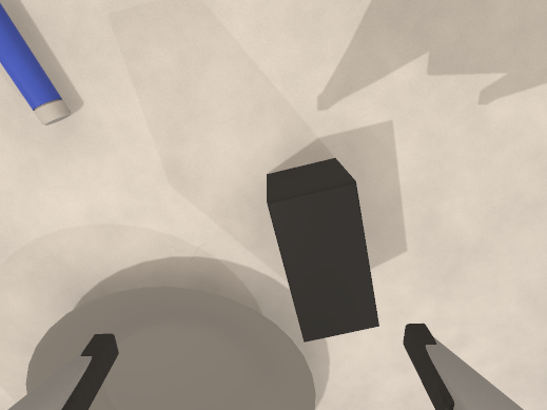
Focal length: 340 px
The z-distance from the camera to the point at column 372, row 292 is 184 millimetres.
The depth at the marker at column 4, row 40 is 171 millimetres.
The plate at column 183, row 376 sits 266 millimetres from the camera.
The box at column 323, row 248 has a depth from the camera of 174 millimetres.
